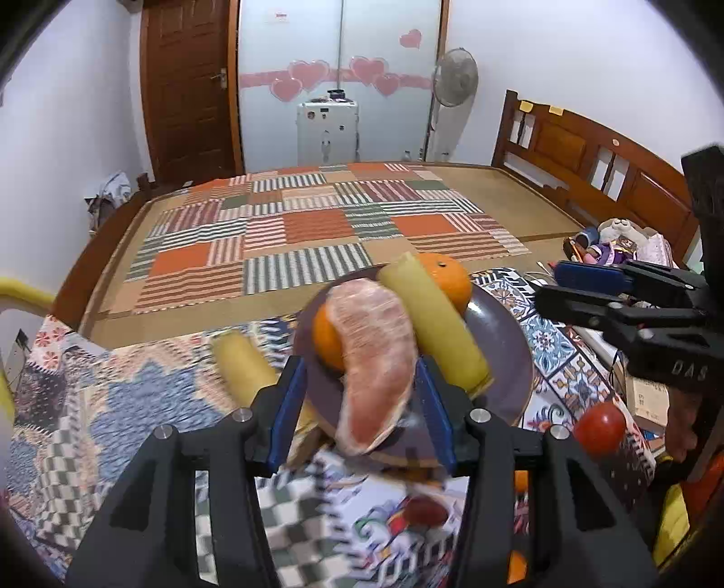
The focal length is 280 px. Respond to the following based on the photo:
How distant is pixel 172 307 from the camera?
49.5 cm

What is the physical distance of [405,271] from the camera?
0.182 metres

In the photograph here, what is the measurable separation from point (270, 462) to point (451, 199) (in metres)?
1.037

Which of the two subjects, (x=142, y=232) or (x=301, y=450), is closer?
(x=301, y=450)

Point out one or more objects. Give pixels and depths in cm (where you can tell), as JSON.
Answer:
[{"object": "tomato", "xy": [600, 428]}, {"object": "red fruit", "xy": [426, 511], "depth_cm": 12.3}, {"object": "dark purple plate", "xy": [507, 358], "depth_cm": 20.6}, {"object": "peeled pomelo segment", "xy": [378, 358], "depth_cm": 15.5}]

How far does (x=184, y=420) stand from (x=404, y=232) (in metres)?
0.683

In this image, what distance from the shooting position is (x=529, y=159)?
1.202 metres

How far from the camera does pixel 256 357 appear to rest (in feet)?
0.609

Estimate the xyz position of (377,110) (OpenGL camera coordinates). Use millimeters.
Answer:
(108, 1342, -1736)

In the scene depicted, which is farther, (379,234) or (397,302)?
(379,234)

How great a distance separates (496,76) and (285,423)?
6.447 ft

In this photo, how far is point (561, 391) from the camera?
0.196 metres

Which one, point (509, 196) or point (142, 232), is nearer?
point (142, 232)

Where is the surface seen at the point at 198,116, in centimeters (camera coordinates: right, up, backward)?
(-141.4, 151.6, -173.2)

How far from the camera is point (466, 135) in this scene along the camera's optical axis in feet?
5.418

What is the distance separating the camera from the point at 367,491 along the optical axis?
5.70 inches

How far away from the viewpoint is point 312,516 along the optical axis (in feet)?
0.425

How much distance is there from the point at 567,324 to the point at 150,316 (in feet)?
2.182
